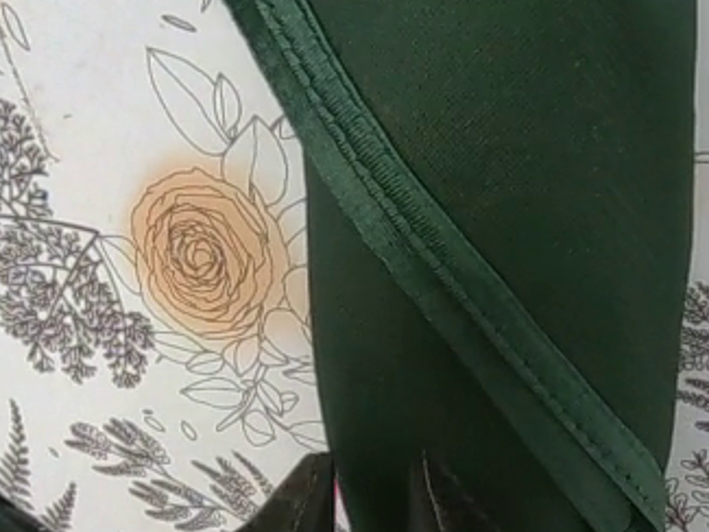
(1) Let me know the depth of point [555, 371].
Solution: 133 mm
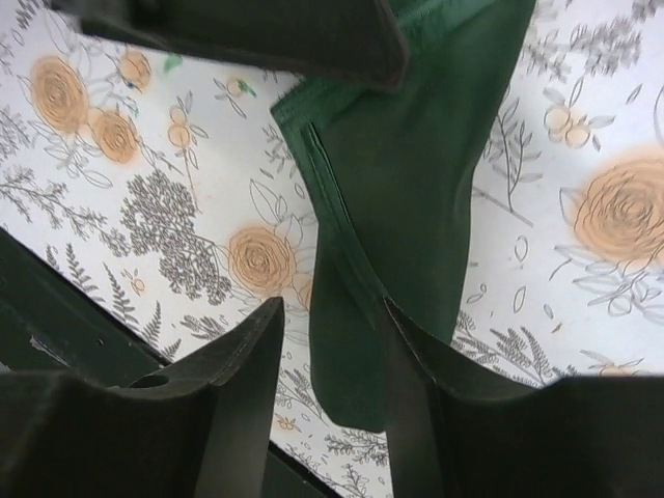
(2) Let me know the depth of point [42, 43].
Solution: 217 mm
